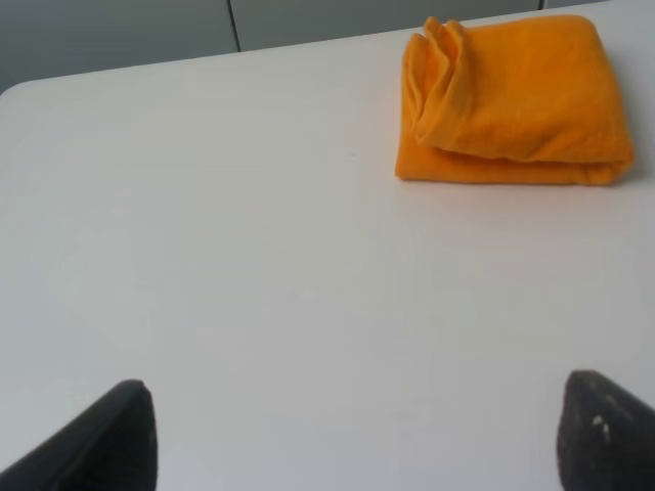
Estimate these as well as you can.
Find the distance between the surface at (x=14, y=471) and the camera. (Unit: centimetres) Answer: Looks like 8.8 cm.
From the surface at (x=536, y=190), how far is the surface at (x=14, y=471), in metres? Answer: Looks like 0.461 m.
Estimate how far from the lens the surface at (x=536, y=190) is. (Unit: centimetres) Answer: It's 49.3 cm away.
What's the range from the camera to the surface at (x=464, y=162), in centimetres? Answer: Depth: 49.0 cm.
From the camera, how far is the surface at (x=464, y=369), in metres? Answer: About 0.394 m.
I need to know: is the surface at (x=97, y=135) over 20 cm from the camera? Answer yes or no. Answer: Yes
